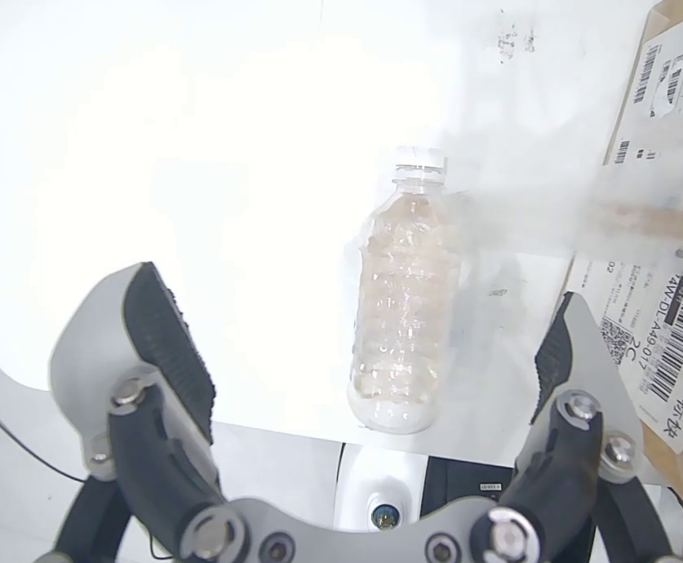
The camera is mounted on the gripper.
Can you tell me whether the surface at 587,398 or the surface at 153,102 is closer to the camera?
The surface at 587,398
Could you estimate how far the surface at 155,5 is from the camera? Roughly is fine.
Roughly 257 millimeters
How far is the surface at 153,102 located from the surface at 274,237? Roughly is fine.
Roughly 127 millimeters
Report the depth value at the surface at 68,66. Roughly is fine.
Roughly 275 millimeters
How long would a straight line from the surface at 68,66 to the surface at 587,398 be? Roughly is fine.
Roughly 364 millimeters
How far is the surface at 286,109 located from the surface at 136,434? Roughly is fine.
Roughly 238 millimeters
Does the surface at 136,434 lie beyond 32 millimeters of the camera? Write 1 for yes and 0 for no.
1
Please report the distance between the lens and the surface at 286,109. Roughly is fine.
Roughly 265 millimeters
